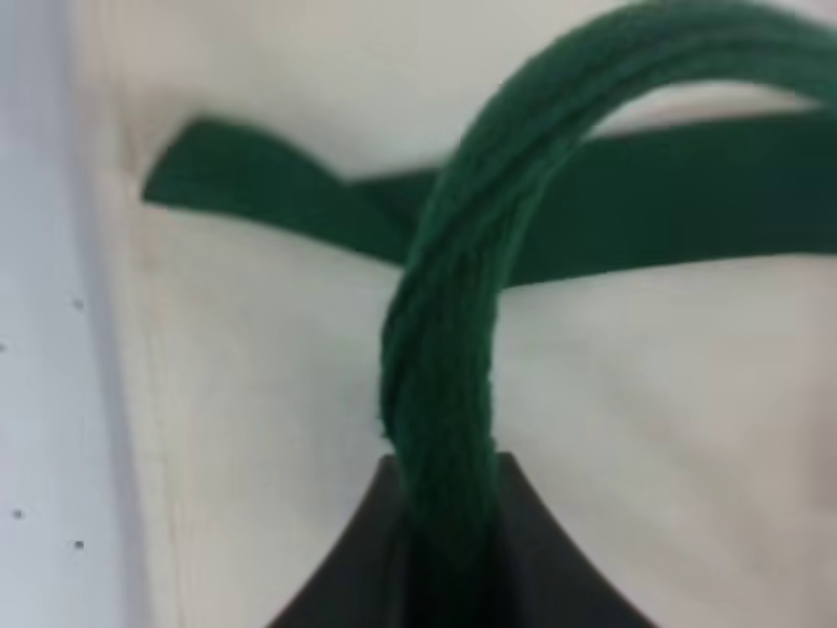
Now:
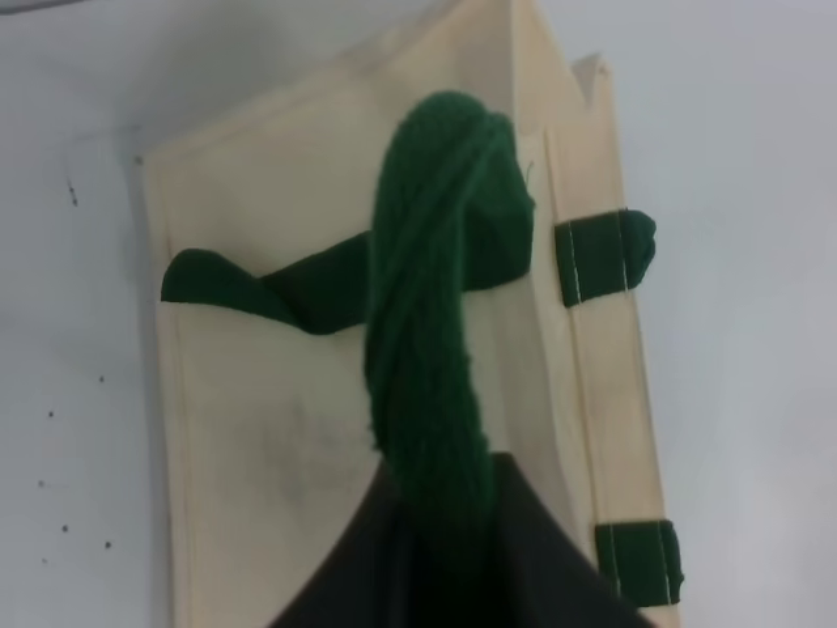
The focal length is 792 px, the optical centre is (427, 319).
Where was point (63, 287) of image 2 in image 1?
[27, 132]
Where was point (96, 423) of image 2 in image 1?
[71, 367]
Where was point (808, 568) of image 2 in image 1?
out of view
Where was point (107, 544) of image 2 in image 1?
[80, 550]
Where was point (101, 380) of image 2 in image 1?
[84, 297]
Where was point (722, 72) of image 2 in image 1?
out of view
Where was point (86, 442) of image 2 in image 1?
[55, 395]
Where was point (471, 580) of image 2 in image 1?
on the gripper
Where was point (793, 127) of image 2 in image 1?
out of view
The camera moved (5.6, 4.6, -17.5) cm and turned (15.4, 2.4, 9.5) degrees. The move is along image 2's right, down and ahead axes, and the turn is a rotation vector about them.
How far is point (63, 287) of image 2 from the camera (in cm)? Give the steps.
Match in image 1: (27, 132)
Lens distortion: small
Without the rotation = (27, 132) rotated by (-15.4, -2.4, -9.5) degrees = (-17, 417)
Shift in y = 417 - 287 = 130 px
Pixels from centre = 417 - 319 = 98 px
Depth = (focal length · move down - pixels from centre · move ahead) / shift = (792 · 4.6 - 98 · (-17.5)) / 130 = (3643.2 - (-1715)) / 130 = 5358.2 / 130 = 41.2 cm
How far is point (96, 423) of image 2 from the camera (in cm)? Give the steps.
Match in image 1: (71, 367)
Lens distortion: small
Without the rotation = (71, 367) rotated by (-15.4, -2.4, -9.5) degrees = (38, 660)
Shift in y = 660 - 423 = 237 px
Pixels from centre = 660 - 319 = 341 px
Depth = (focal length · move down - pixels from centre · move ahead) / shift = (792 · 4.6 - 341 · (-17.5)) / 237 = (3643.2 - (-5967.5)) / 237 = 9610.7 / 237 = 40.6 cm
